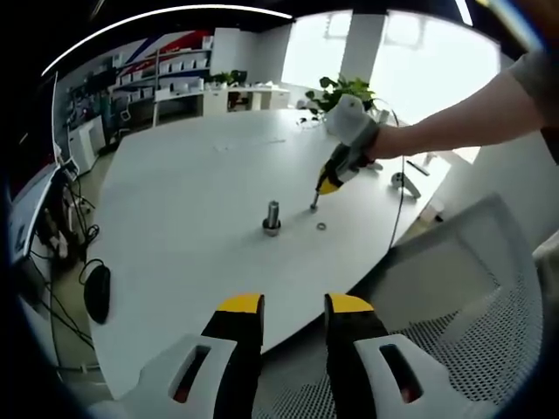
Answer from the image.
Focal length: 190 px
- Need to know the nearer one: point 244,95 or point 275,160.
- point 275,160
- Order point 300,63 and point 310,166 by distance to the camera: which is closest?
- point 310,166
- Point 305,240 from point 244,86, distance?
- 3.61 m
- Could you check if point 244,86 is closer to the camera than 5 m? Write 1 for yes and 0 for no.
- 1
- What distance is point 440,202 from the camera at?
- 1.80 m
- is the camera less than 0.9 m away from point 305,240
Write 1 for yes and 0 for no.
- 1
